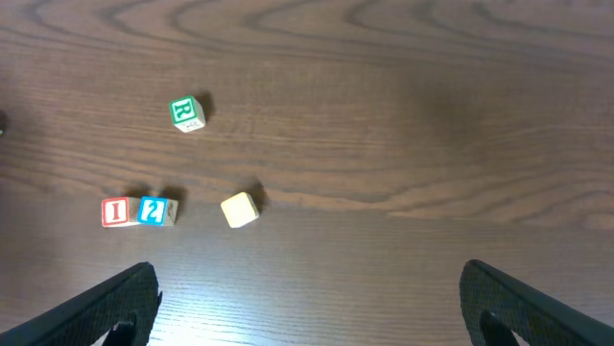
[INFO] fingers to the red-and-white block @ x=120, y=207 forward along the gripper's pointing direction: 8.9 in
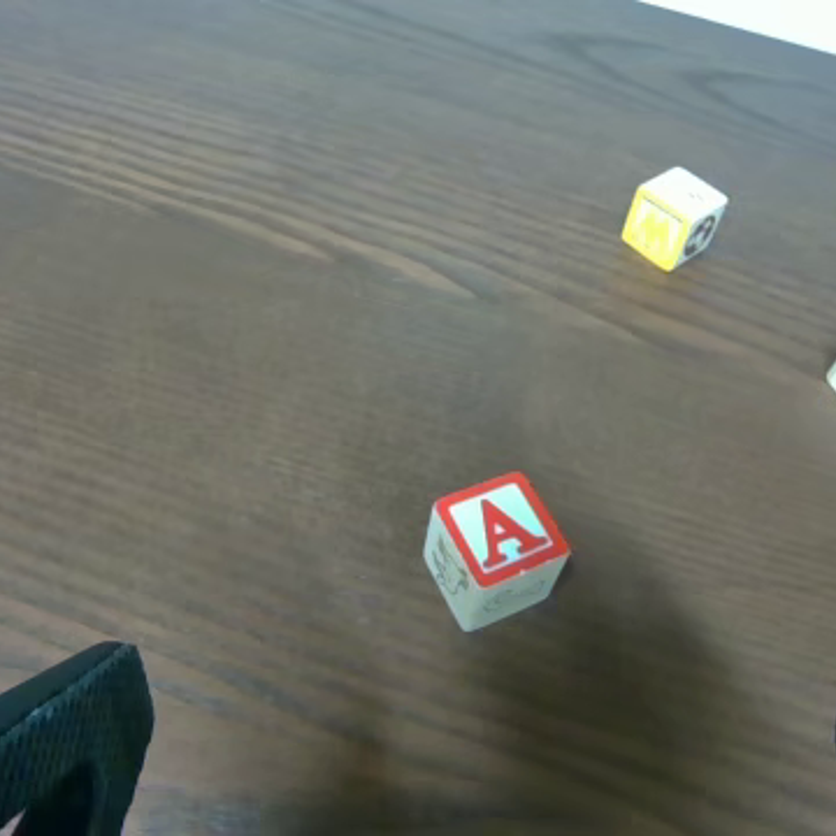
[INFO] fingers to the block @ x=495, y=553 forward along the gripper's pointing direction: 3.8 in
